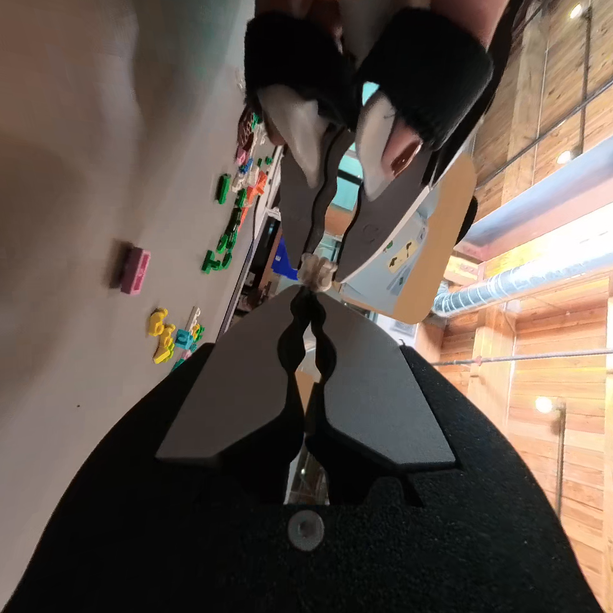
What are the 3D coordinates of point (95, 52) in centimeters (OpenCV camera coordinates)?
(-4.2, -5.0, 6.4)

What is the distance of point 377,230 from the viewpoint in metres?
0.135

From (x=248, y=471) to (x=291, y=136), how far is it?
114mm

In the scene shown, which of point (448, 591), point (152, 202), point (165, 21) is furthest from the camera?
point (152, 202)

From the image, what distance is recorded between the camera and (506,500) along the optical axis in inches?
2.18

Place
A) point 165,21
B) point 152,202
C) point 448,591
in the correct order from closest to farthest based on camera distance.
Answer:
1. point 448,591
2. point 165,21
3. point 152,202

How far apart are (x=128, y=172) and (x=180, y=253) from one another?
0.245 feet

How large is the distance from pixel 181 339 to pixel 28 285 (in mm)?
155

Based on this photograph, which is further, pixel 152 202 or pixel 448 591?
pixel 152 202

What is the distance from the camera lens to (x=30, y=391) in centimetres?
7.6

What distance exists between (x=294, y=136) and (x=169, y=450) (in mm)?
113

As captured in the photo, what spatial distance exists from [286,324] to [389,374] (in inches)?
1.45

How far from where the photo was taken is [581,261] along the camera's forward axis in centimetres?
202.8

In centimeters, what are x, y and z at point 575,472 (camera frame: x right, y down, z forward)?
(206.7, 127.9, 231.3)

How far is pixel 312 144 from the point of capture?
0.130 m

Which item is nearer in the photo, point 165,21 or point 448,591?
point 448,591

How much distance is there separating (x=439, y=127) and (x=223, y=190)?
0.133 meters

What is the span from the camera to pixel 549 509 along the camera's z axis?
5.5cm

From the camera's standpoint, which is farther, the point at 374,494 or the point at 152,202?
the point at 152,202

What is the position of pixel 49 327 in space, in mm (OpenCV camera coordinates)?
(-63, 5, 76)

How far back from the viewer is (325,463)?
0.074m

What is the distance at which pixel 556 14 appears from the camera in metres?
4.575

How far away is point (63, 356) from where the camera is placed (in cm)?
8.5
